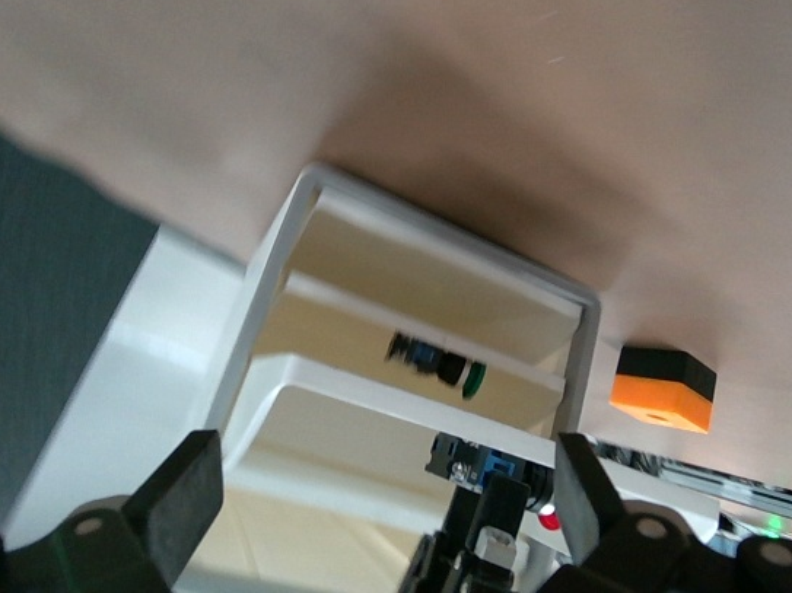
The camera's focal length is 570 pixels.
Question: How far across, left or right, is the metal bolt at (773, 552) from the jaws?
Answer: My estimate is 7.1 centimetres to the right.

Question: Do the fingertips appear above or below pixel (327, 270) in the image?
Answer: The fingertips appear below pixel (327, 270) in the image.

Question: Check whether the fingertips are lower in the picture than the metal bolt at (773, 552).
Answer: No.

